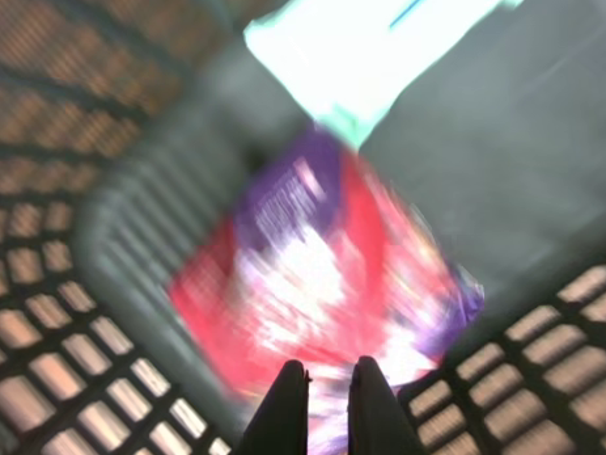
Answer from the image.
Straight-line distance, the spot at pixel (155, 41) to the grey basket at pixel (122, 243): 5 inches.
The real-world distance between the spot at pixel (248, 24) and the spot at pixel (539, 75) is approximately 7 inches.
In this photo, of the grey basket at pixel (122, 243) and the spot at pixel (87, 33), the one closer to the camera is the spot at pixel (87, 33).
